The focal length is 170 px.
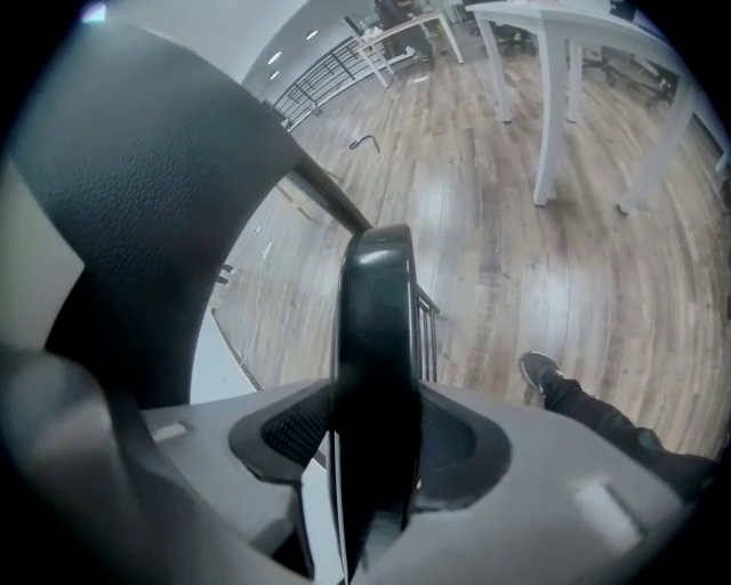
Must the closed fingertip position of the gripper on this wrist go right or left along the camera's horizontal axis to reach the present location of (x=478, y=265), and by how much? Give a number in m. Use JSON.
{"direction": "right", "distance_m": 0.473}

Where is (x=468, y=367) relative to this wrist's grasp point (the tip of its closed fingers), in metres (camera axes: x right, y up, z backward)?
(0.406, -0.233, -0.491)

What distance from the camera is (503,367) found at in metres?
0.524

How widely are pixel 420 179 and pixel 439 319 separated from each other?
0.823 m

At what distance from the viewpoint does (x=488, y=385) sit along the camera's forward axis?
21.19 inches

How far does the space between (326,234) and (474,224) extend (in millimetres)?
1020

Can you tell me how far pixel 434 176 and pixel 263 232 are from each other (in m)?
2.367

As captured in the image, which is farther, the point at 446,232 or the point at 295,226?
the point at 295,226

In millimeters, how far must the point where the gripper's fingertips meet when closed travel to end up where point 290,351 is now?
1333

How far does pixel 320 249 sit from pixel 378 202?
55.7cm

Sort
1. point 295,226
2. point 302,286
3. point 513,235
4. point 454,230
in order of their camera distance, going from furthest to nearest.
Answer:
point 295,226
point 302,286
point 454,230
point 513,235

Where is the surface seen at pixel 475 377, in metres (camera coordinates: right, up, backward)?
(0.421, -0.322, -0.573)

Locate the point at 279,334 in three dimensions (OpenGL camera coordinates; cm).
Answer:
(-77.3, -33.5, -137.3)

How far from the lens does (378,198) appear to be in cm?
105.1

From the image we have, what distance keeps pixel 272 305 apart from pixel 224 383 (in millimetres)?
889

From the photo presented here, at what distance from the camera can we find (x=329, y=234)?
1.251 meters

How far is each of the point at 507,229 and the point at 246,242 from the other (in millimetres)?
3568

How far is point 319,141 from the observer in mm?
1986

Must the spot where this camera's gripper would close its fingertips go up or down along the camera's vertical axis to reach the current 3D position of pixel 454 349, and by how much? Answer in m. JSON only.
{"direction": "down", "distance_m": 0.167}

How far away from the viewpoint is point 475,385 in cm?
56.4

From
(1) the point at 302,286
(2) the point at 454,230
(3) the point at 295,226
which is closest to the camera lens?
(2) the point at 454,230

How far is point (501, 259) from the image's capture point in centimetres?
59.9

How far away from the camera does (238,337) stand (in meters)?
1.985

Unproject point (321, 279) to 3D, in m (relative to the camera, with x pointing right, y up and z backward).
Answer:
(-0.333, 0.115, -1.188)

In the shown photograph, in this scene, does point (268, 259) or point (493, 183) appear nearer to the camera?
point (493, 183)

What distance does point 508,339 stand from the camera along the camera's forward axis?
1.754 ft

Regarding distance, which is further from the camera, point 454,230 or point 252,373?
point 252,373
